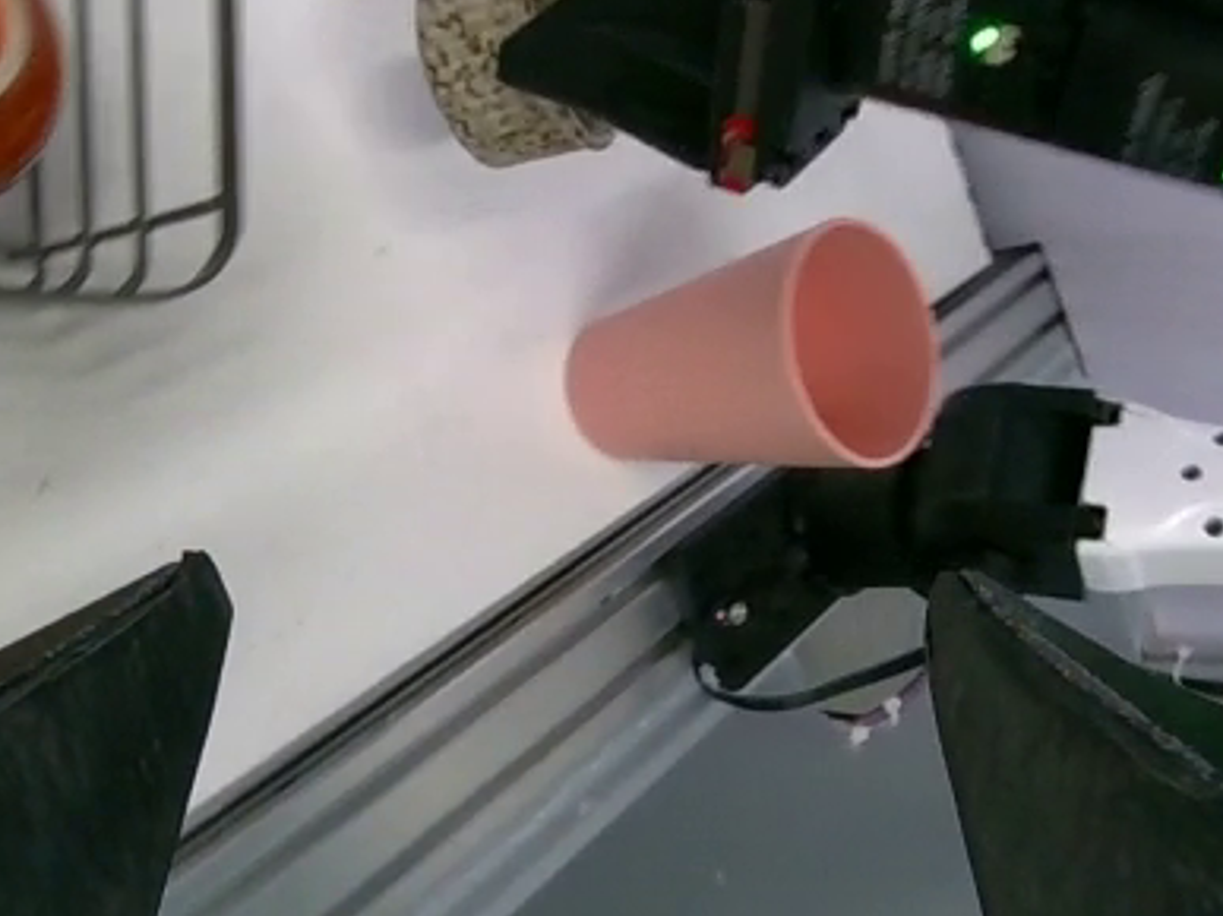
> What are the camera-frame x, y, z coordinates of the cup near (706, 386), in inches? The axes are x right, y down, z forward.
[1.2, -0.8, 17.3]
